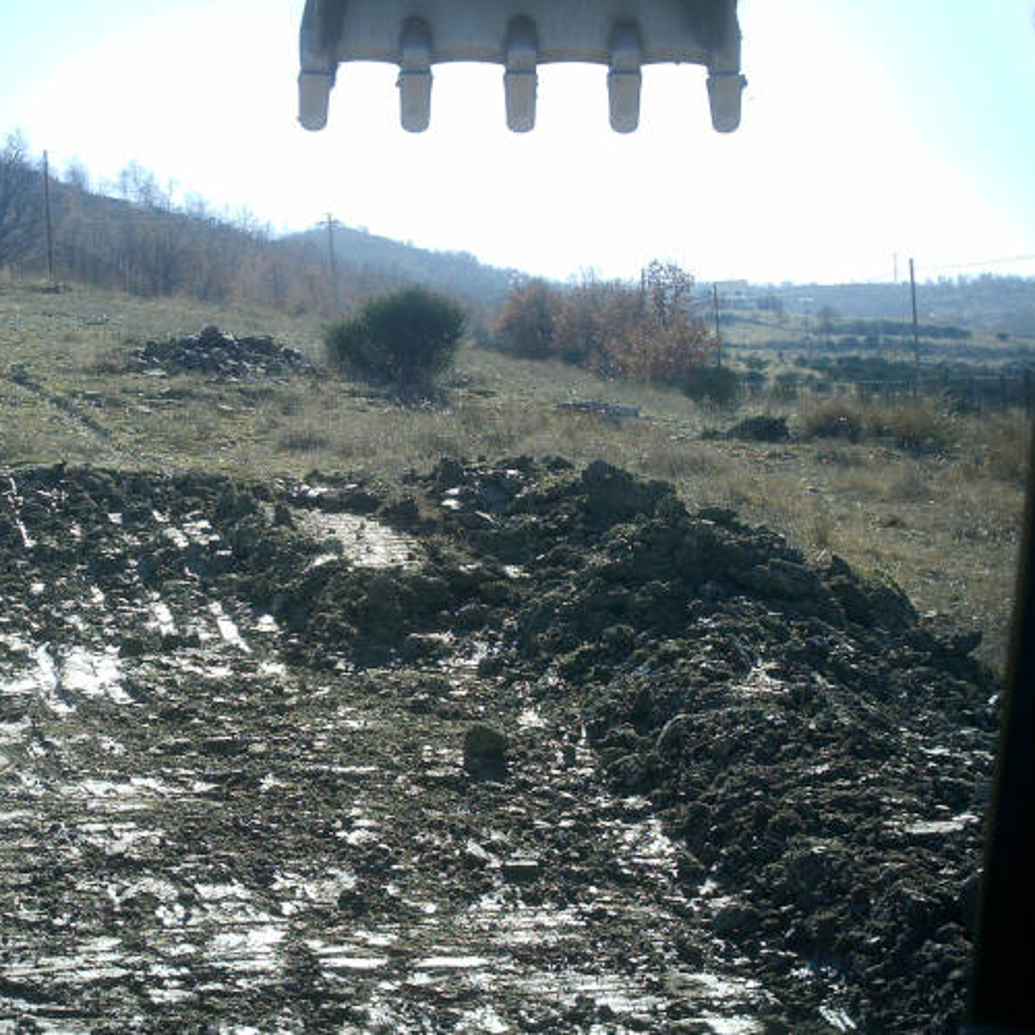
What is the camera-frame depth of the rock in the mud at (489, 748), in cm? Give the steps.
Opposite edges: (485, 724), (485, 779)
True size parallel to the image plane ≈ 28.2 cm
Apparent size = 779 - 724 = 55 px
Focal length ≈ 1340 px
Depth = focal length * true size / apparent size = 1340 * 28.2 / 55 = 687.1 cm
